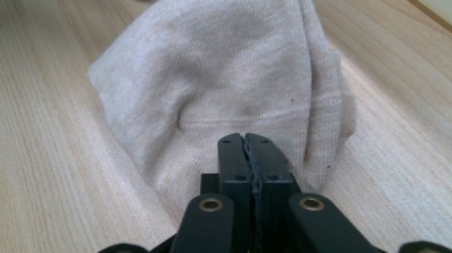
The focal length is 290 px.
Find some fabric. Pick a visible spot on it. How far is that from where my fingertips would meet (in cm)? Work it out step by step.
Where the fingertips would meet: at (241, 154), depth ~ 11.2 cm
Fabric: at (219, 68), depth ~ 9.1 cm
Forward = object depth - fingertip depth = 9.1 - 11.2 = -2.1 cm
Right of the fingertips ~ -0.8 cm
Down from the fingertips ~ -2.8 cm
Distance = sqrt(forward**2 + right**2 + down**2) = sqrt((-2.1)**2 + (-0.8)**2 + (-2.8)**2) = 3.6 cm
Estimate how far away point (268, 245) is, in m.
0.069
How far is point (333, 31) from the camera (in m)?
0.138
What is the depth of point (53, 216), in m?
0.127
